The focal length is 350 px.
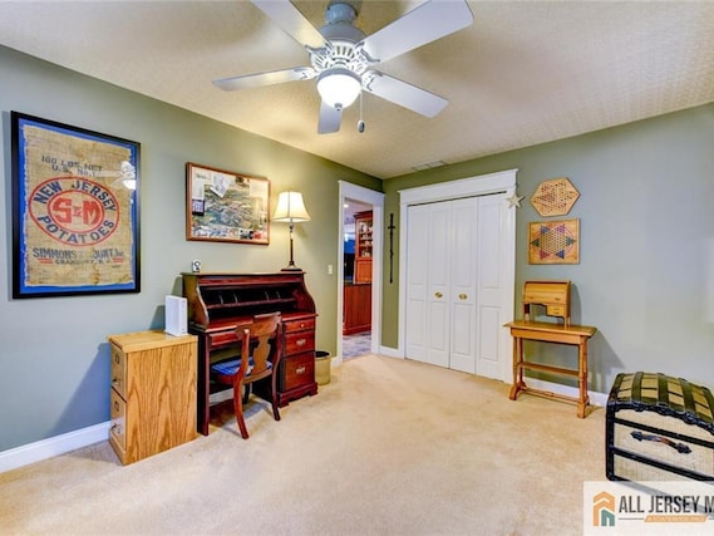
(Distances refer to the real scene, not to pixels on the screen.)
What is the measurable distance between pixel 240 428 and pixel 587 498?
2.10 m

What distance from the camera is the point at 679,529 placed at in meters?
1.71

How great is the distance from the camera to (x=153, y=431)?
2.17 metres

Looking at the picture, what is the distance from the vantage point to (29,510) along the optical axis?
5.41ft

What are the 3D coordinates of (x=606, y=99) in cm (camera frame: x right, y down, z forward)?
(179, -121, 261)

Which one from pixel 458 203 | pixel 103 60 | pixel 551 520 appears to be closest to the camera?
pixel 551 520

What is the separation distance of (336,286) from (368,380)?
1.15m

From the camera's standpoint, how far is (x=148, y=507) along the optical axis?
171 cm

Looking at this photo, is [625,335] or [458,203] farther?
[458,203]

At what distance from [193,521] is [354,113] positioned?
2.81 meters

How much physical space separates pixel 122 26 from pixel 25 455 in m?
2.52

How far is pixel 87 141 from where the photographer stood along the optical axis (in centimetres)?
226

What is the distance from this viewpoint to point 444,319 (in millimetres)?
4312

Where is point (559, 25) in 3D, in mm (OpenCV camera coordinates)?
(1001, -1208, 1791)

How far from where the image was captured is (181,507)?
5.64ft

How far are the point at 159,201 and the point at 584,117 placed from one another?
3450 mm

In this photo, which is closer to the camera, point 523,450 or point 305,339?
point 523,450

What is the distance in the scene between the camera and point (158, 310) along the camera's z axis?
2655 millimetres

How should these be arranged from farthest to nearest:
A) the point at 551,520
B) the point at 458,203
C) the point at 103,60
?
the point at 458,203 > the point at 103,60 > the point at 551,520

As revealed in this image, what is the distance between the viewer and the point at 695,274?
9.12ft

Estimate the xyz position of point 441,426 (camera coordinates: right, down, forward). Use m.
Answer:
(0.63, 1.21, 2.70)

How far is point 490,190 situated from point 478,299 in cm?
121

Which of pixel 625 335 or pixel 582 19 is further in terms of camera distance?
pixel 625 335
